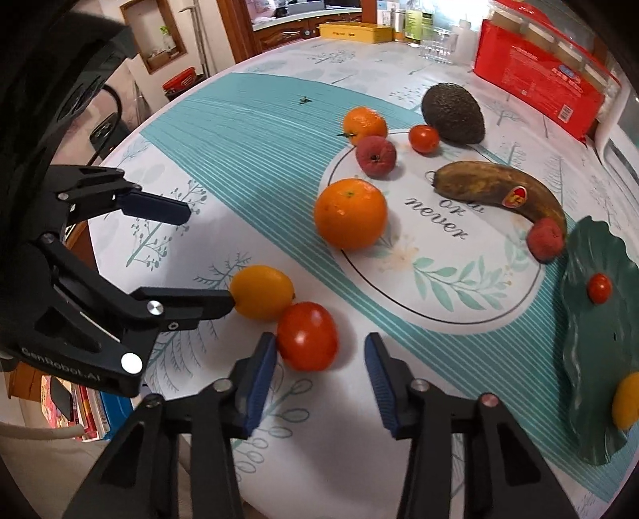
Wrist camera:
Seen through the front of a slide of this image, which side holds the browned banana, left or right? Return JSON.
Answer:
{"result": "right"}
Drawing a vertical divider line midway between the browned banana and the yellow tomato at pixel 262,292, which side of it is the yellow tomato at pixel 262,292 on, right or left? Return JSON.
Answer:
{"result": "left"}
